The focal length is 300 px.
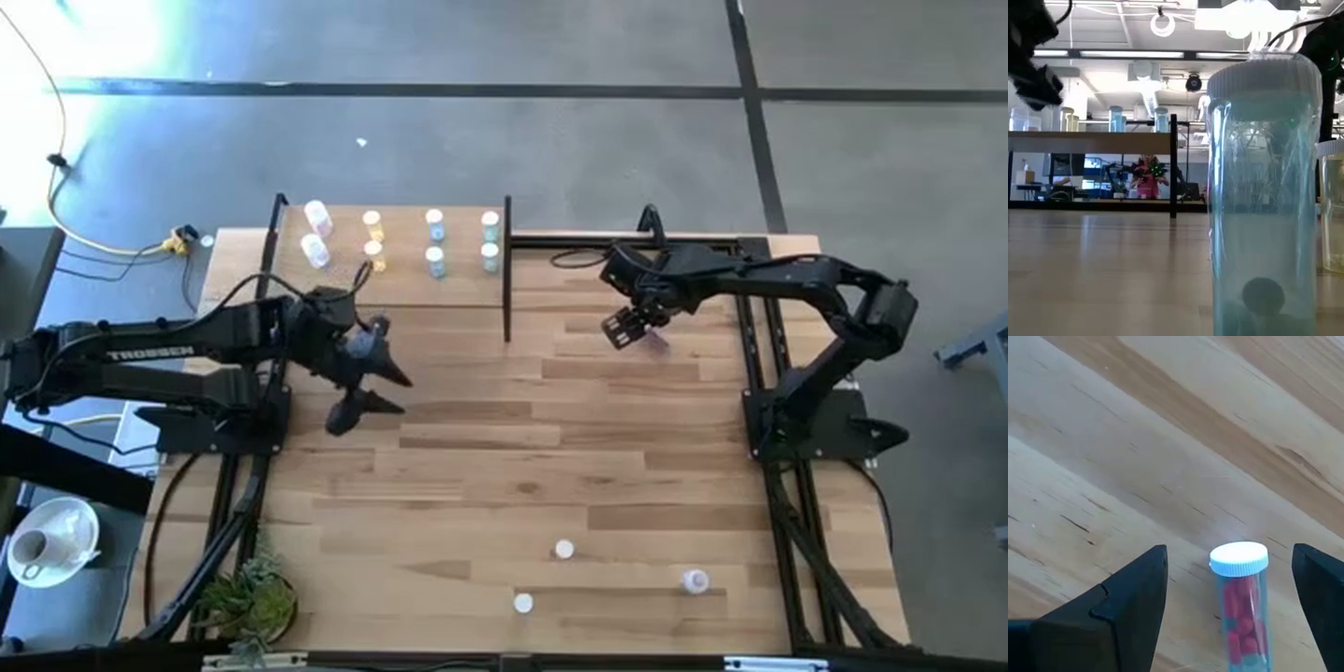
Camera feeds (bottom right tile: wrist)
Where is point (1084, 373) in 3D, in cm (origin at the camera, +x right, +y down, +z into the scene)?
(-4.1, -5.9, 13.9)

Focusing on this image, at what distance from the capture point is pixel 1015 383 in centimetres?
13.9

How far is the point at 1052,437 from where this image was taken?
0.142 meters

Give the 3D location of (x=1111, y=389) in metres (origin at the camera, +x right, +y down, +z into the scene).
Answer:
(-0.029, -0.052, 0.140)

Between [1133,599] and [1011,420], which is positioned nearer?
[1133,599]

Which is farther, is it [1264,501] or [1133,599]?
[1264,501]

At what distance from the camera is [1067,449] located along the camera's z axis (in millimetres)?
143

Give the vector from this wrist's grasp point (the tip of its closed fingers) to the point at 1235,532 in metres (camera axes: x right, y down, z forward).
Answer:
(0.009, -0.004, 0.044)

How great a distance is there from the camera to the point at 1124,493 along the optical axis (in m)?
0.147

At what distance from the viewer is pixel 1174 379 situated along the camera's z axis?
0.140m

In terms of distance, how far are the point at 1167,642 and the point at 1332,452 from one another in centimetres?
13.0

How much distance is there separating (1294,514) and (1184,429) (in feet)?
0.231

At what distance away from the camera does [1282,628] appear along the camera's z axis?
160mm

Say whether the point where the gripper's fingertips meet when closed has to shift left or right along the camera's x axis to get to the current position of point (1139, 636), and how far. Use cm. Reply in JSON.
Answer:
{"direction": "left", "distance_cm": 3.0}

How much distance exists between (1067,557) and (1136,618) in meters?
0.090

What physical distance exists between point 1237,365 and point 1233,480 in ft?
0.178

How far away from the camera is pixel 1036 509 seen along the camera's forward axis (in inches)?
5.77

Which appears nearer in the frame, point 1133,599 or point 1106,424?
point 1133,599

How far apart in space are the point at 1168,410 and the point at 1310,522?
9.2cm

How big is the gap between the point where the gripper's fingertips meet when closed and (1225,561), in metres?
0.020

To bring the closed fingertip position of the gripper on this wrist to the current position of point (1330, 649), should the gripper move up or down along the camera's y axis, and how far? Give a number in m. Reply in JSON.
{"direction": "down", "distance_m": 0.021}

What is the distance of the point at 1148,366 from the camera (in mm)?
139

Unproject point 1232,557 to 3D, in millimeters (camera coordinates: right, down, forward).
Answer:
(25, 23, 128)

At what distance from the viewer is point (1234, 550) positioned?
139 millimetres

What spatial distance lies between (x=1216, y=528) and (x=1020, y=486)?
9.3cm
